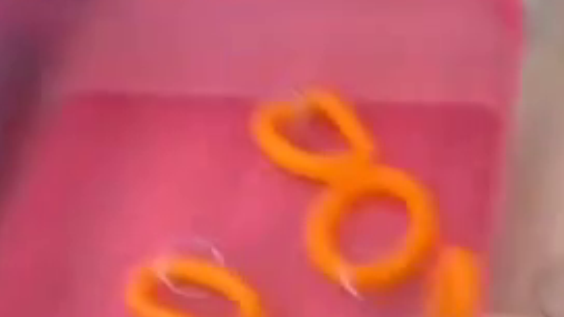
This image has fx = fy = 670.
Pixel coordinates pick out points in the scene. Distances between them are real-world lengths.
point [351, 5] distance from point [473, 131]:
71 millimetres
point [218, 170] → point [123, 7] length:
79 millimetres
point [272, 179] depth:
301 millimetres
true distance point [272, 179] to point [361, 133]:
44 millimetres
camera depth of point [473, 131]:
278 millimetres
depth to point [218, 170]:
314 millimetres
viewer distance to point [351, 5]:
268 millimetres
